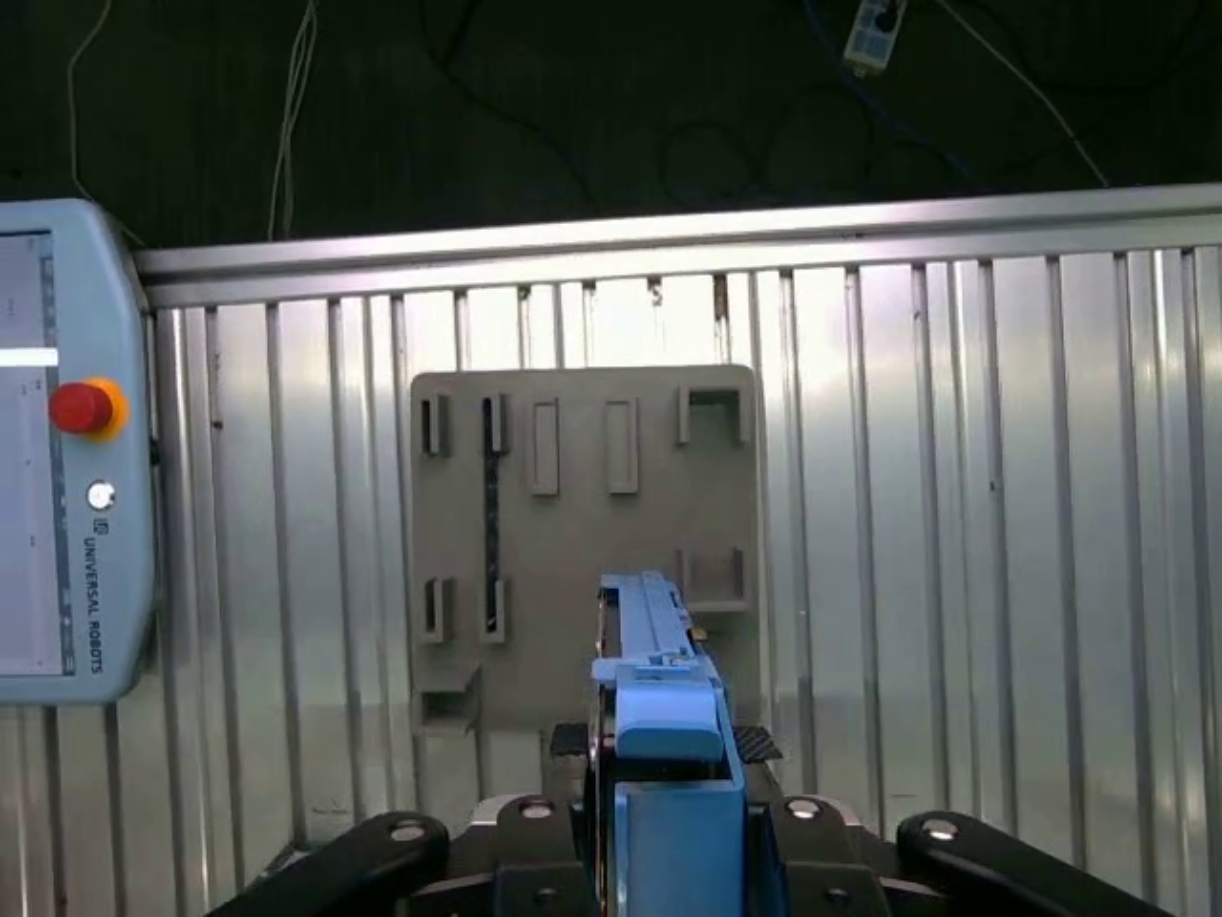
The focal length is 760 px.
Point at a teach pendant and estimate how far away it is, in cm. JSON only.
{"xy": [58, 461], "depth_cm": 44.3}
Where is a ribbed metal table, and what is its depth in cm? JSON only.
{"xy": [955, 537], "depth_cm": 45.6}
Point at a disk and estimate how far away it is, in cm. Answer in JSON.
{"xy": [493, 516], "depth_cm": 45.5}
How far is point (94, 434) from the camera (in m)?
0.436
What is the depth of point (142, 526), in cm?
43.8
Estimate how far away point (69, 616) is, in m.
0.444
